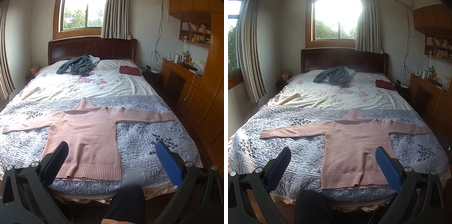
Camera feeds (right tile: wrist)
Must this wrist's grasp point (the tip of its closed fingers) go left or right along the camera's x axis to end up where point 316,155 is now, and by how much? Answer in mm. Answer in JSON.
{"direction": "left", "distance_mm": 121}

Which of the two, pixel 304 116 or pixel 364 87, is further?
pixel 364 87

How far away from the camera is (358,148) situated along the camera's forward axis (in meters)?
0.607

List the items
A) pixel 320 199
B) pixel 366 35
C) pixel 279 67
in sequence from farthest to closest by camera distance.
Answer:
pixel 279 67
pixel 366 35
pixel 320 199

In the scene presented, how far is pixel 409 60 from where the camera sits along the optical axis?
191.8cm

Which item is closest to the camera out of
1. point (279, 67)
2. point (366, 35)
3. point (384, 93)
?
point (384, 93)

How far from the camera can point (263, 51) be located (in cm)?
129.7

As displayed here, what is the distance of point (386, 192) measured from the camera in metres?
0.374

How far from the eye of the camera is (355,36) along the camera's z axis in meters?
1.831

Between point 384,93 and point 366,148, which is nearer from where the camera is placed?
point 366,148

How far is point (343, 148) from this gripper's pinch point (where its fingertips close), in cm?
52.1

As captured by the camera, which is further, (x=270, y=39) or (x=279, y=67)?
(x=279, y=67)

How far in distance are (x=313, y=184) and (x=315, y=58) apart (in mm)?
2168

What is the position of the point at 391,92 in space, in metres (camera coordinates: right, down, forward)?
(0.787, -0.304, 1.452)

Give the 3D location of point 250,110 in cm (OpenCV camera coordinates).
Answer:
(-136.4, -4.3, 120.0)

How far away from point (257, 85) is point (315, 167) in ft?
4.844

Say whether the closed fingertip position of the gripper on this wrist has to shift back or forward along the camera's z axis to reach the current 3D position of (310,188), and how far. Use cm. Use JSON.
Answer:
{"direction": "forward", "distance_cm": 26.5}

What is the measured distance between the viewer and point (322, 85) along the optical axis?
1511 mm

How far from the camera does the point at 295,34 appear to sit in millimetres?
1735

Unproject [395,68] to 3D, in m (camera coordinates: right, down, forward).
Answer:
(1.309, -1.025, 2.073)

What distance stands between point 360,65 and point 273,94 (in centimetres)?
190.2

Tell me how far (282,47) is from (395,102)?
254.0 cm

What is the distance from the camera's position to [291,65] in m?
2.099

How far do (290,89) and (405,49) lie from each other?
2562 mm

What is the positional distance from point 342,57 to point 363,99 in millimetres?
1220

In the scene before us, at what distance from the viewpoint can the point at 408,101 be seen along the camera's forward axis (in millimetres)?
2205

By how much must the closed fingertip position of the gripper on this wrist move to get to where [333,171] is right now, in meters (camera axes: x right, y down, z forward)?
(-0.023, 0.256, 0.344)
